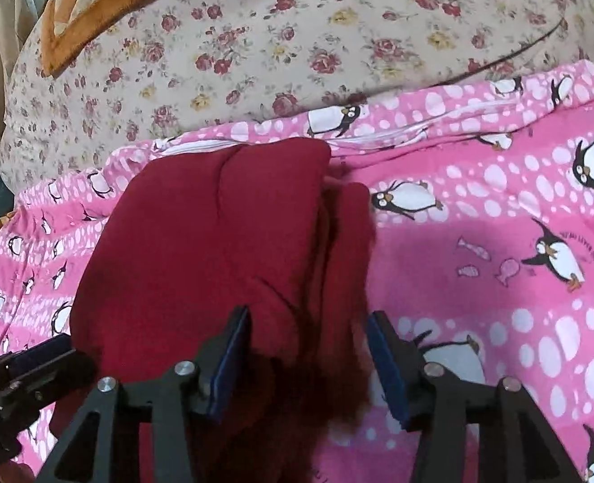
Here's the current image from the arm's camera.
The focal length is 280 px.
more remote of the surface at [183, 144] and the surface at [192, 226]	surface at [183, 144]
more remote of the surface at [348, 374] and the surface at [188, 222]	surface at [188, 222]
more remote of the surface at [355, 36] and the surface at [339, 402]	surface at [355, 36]
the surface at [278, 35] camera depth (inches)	9.1
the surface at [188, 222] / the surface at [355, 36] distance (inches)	9.0
